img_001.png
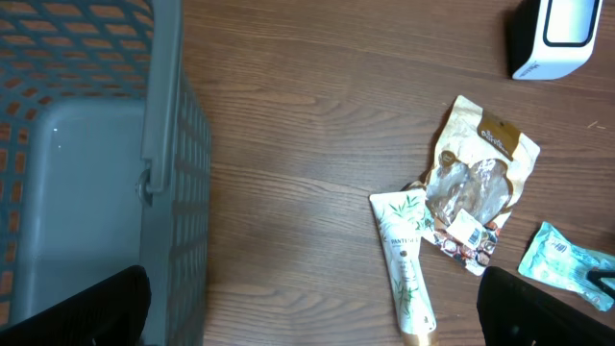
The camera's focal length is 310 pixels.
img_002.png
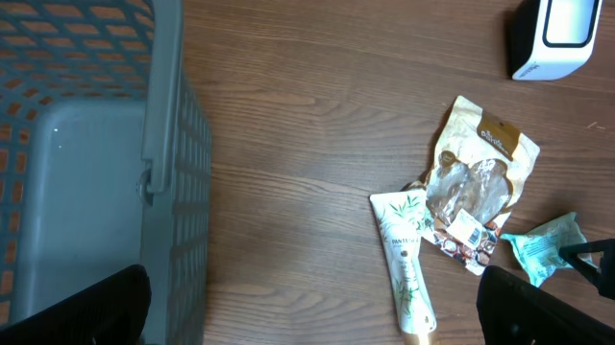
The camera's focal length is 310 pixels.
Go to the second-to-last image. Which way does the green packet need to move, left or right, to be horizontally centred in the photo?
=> left
